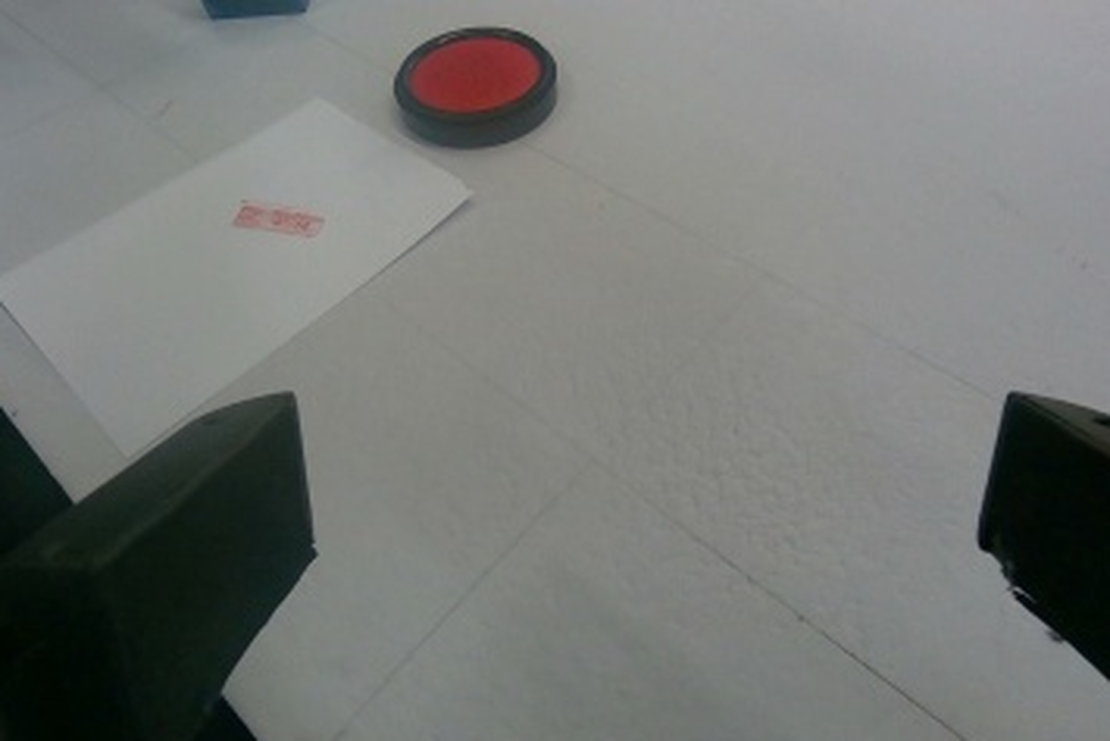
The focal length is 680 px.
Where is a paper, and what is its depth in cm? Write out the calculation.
Pixel: (179, 289)
Endpoints: (60, 371), (376, 135)
Size in the image = √((376 - 60)² + (371 - 135)²) = 394 px
Physical size ≈ 14.5 cm
Depth = focal length × physical size / size in the image = 680 × 14.5 / 394 = 25.0 cm
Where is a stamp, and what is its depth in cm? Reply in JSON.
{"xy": [267, 217], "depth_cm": 26.1}
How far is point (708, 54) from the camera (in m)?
0.31
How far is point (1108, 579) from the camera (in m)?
0.07
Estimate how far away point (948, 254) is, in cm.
23.4
